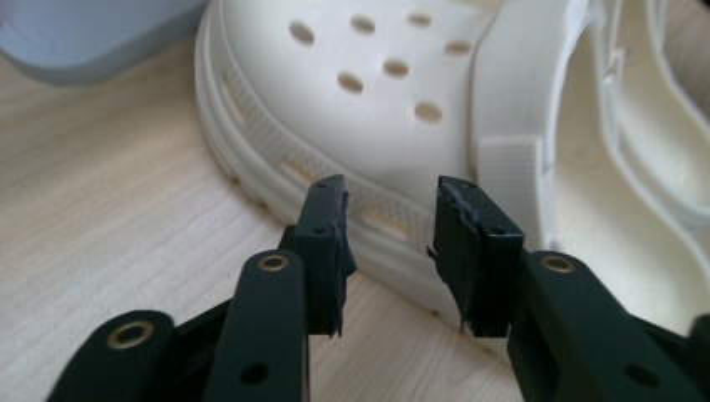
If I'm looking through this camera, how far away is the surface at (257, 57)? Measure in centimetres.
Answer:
13 cm
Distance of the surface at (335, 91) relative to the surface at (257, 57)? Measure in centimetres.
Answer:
3 cm
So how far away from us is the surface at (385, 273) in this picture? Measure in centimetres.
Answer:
15 cm
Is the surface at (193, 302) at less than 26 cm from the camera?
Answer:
Yes
